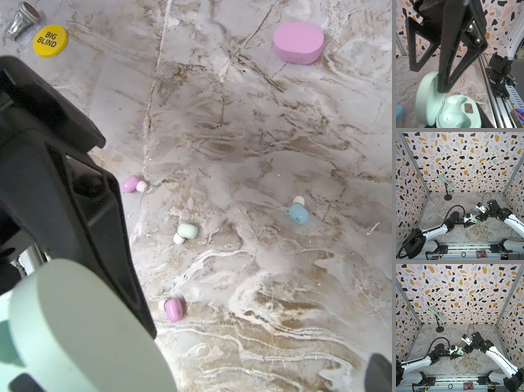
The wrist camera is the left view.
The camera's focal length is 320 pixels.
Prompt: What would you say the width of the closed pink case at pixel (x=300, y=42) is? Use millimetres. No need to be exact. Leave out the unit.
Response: 58

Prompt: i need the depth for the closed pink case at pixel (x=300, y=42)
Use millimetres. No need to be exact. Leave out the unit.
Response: 369

